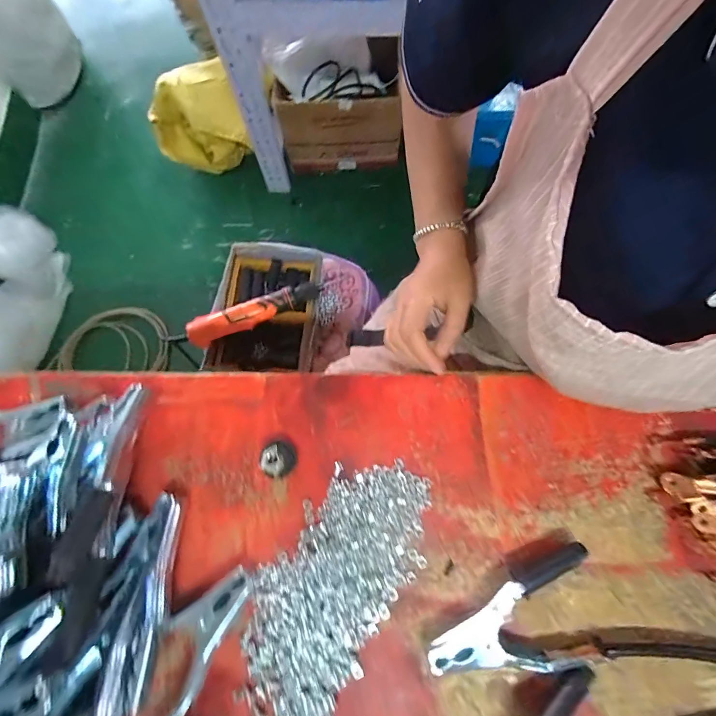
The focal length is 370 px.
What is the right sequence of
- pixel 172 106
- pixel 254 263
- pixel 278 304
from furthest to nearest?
pixel 172 106
pixel 254 263
pixel 278 304

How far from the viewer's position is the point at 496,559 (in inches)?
12.07

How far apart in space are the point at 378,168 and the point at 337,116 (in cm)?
26.8

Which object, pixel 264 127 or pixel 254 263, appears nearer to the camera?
pixel 254 263

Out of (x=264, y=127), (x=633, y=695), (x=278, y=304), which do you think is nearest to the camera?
(x=633, y=695)

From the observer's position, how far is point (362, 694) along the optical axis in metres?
0.280

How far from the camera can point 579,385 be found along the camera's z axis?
0.824 feet

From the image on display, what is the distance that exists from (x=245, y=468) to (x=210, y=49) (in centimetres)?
166.8

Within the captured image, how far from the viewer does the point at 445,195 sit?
388 mm

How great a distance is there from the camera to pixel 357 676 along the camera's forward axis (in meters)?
0.282

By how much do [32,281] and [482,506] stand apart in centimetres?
160.8

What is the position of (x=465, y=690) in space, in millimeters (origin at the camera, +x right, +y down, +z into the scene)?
(83, 256, 281)

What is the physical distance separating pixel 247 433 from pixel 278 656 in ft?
0.575

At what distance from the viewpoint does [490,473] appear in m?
0.325

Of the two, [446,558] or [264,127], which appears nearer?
[446,558]

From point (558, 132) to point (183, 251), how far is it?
137.4cm

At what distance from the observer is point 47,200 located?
130.5 centimetres

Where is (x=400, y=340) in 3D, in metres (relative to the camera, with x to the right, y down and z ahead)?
(0.038, -0.015, 0.327)

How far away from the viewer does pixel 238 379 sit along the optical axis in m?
0.350

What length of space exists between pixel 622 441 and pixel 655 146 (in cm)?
25.9

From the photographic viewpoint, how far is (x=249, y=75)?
0.960m

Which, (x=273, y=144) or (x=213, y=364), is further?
(x=273, y=144)

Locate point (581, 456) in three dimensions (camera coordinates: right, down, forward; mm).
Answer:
(201, 88, 328)
